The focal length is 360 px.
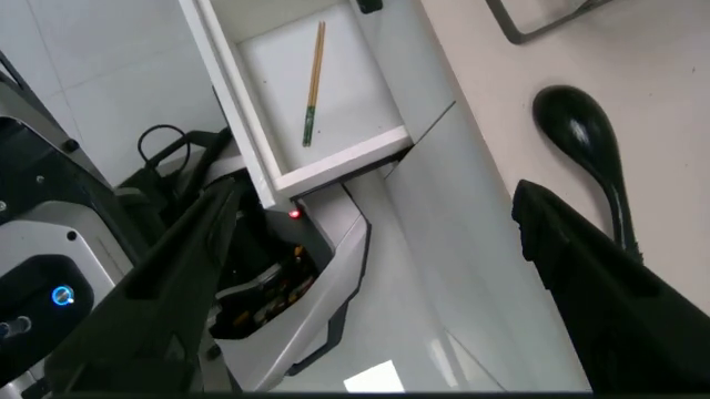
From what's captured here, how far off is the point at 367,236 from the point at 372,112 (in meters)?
0.28

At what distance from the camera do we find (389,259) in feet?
3.06

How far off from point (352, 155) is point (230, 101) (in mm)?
182

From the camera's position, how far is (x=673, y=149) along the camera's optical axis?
0.22m

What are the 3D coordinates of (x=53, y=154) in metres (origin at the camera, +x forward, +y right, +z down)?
(0.285, -0.236, -0.037)

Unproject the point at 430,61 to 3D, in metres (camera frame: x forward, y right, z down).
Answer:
(0.292, 0.065, -0.113)

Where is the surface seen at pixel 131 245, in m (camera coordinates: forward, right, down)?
(0.296, -0.180, 0.037)

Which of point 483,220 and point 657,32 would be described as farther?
point 483,220

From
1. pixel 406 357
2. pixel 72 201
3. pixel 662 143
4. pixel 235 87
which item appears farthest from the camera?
pixel 406 357

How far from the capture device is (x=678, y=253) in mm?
221

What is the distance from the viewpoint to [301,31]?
64.8cm

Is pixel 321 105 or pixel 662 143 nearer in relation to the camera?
pixel 662 143

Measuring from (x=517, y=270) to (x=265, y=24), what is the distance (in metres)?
0.58

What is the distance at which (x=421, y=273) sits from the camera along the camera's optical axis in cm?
90.6

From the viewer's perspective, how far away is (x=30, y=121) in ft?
0.92

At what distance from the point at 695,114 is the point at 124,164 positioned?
114.9cm

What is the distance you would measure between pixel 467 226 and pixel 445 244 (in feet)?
0.52

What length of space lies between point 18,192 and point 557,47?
1.316 ft

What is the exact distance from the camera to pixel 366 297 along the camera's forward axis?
946 millimetres

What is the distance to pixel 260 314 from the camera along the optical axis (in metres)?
0.85

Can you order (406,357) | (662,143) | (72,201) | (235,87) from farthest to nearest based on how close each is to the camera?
(406,357) → (235,87) → (72,201) → (662,143)

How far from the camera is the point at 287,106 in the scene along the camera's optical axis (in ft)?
2.16

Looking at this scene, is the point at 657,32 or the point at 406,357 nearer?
the point at 657,32
